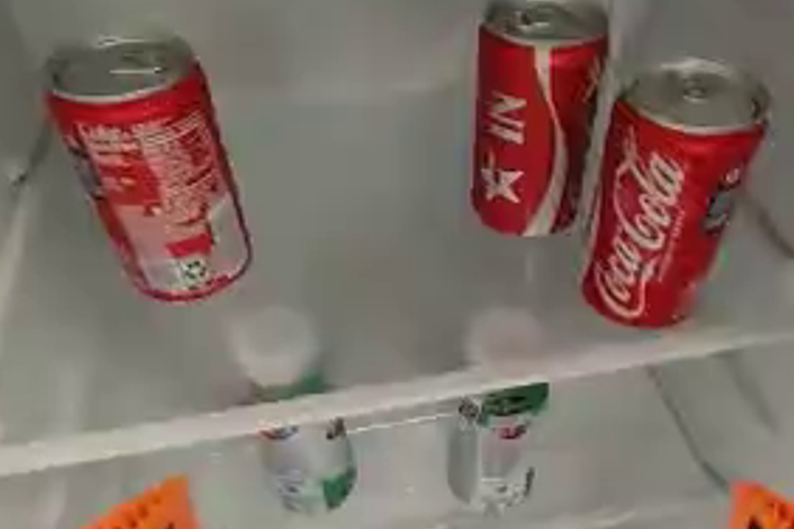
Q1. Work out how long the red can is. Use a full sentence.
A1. Judging from the image, the red can is about 11.0 centimetres long.

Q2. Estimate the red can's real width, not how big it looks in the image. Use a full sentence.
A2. The red can measures 5.4 centimetres across.

